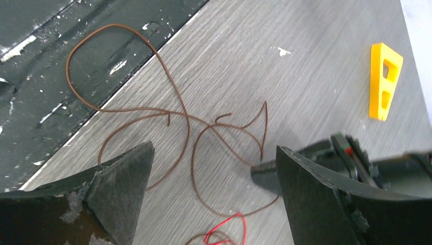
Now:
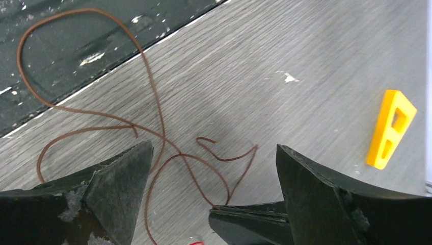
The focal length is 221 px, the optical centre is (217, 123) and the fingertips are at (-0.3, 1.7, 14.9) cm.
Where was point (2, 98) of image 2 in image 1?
[56, 113]
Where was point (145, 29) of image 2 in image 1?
[155, 33]
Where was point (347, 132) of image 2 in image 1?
[345, 91]
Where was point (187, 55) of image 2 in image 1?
[193, 49]
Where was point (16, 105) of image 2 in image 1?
[68, 117]
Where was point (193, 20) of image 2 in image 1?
[191, 17]
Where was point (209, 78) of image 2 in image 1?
[215, 65]
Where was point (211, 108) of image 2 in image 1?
[222, 91]
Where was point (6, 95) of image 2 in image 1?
[59, 110]
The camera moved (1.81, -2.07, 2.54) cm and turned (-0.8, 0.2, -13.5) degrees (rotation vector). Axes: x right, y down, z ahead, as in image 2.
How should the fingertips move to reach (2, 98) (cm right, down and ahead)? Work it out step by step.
Same point in image 1: (56, 113)
Lens distortion: small
With the camera's turn undone = (56, 113) rotated by (0.8, -0.2, 13.5) degrees = (62, 72)
Parallax in x = 62 − 2 = 60 px
Pixels from centre = 62 − 217 = -155 px
Depth = (focal length × move right − pixels from centre × move ahead) ÷ parallax = (221 × 1.81 − (-155) × 2.54) ÷ 60 = (400.01 − (-393.7)) ÷ 60 = 793.71 ÷ 60 = 13.2 cm
Right of the camera ≈ -13.0 cm
Down from the camera ≈ -1.5 cm
From the fingertips = (right, down, depth) − fingertips = (-13.0, -1.5, 13.2) − (-0.3, 1.7, 14.9) = (-12.7, -3.2, -1.7) cm
If I closed now, would that point be between the fingertips? no
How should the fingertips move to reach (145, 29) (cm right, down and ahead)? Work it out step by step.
Same point in image 1: (155, 33)
Lens distortion: small
With the camera's turn undone = (155, 33) rotated by (0.8, -0.2, 13.5) degrees = (177, 17)
Parallax in x = 177 − 145 = 32 px
Pixels from centre = 177 − 217 = -40 px
Depth = (focal length × move right − pixels from centre × move ahead) ÷ parallax = (221 × 1.81 − (-40) × 2.54) ÷ 32 = (400.01 − (-101.6)) ÷ 32 = 501.61 ÷ 32 = 15.7 cm
Right of the camera = (x − centre x) × depth ÷ focal length = (145 − 217) × 15.7 ÷ 221 = -5.1 cm
Down from the camera = (y − centre y) × depth ÷ focal length = (29 − 123) × 15.7 ÷ 221 = -6.7 cm
From the fingertips = (right, down, depth) − fingertips = (-5.1, -6.7, 15.7) − (-0.3, 1.7, 14.9) = (-4.8, -8.4, 0.8) cm
If I closed now, would that point be between the fingertips? no
